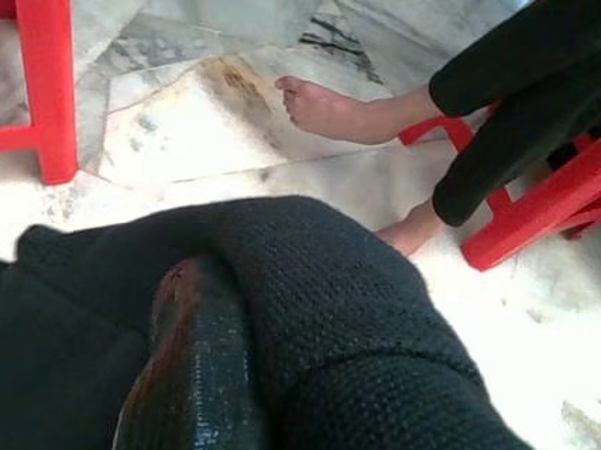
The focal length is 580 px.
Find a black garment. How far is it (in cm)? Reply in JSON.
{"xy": [570, 65], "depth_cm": 69.2}
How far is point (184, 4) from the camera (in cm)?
107.0
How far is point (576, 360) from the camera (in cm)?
104.8
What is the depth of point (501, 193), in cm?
100.5
